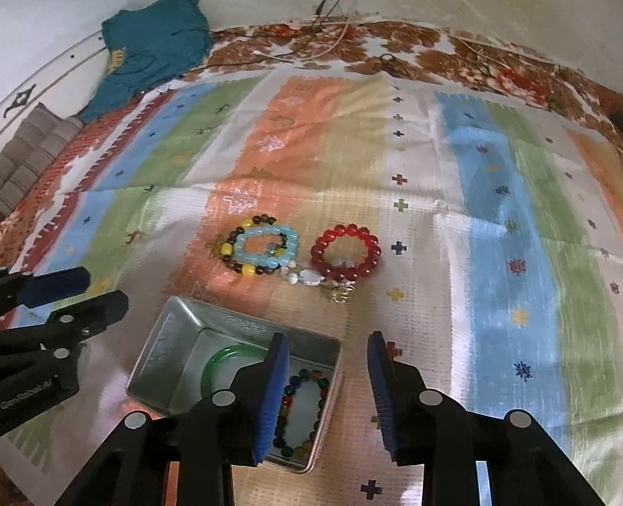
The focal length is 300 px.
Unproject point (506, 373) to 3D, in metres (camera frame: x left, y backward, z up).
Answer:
(-0.174, -0.210, -0.107)

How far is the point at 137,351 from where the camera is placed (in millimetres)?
240

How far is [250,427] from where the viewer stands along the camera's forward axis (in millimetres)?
68

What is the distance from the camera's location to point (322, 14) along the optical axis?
739mm

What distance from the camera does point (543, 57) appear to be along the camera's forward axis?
1.866 ft

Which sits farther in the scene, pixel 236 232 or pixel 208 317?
pixel 236 232

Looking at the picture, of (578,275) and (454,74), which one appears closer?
(578,275)

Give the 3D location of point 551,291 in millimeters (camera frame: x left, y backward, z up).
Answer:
(-261, -249, -38)

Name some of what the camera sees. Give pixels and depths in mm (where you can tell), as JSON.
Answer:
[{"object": "open metal tin", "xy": [173, 313], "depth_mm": 216}, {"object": "red bead bracelet", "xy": [321, 257]}, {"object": "light blue bracelet", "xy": [260, 260]}, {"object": "green bangle", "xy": [231, 352]}, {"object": "multicoloured bead bracelet", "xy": [308, 374]}]

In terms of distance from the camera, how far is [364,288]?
276 mm

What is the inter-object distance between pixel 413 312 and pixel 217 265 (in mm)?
202

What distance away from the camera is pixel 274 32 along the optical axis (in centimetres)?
74.9

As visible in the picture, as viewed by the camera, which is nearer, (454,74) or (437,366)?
(437,366)

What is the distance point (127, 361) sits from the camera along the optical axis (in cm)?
23.3

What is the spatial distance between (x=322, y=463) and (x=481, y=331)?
18.2 centimetres

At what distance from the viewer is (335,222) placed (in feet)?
1.076

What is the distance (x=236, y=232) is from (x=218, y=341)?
131mm

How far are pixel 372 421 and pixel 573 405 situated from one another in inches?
8.14
